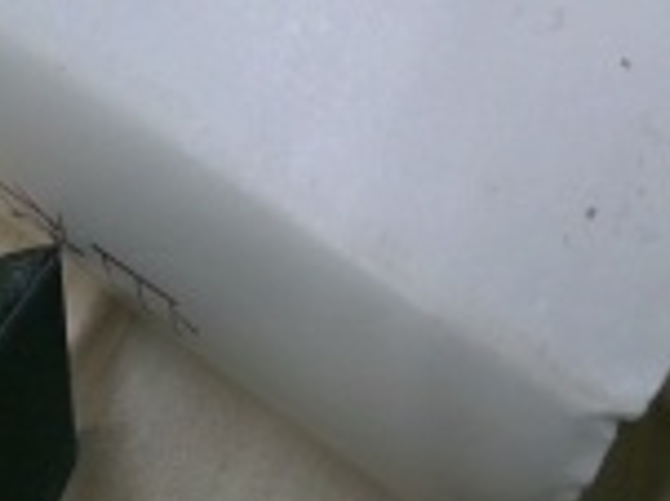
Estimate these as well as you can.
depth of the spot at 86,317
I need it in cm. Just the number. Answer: 11.0
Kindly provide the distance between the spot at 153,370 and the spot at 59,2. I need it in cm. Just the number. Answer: 4.9
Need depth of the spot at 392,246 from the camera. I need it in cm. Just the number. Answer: 6.6
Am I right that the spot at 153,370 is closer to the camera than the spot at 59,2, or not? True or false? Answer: false
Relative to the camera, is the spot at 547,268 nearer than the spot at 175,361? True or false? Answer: true
